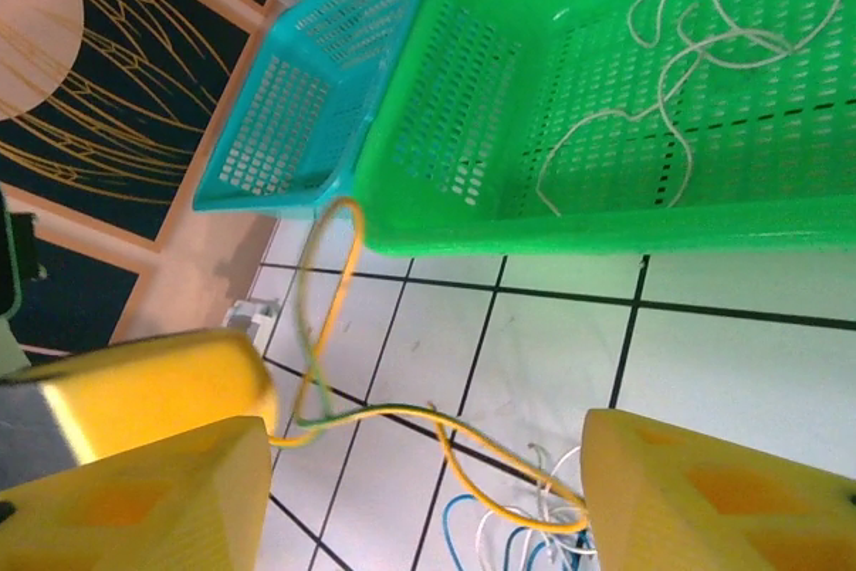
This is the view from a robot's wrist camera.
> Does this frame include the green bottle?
no
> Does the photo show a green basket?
yes
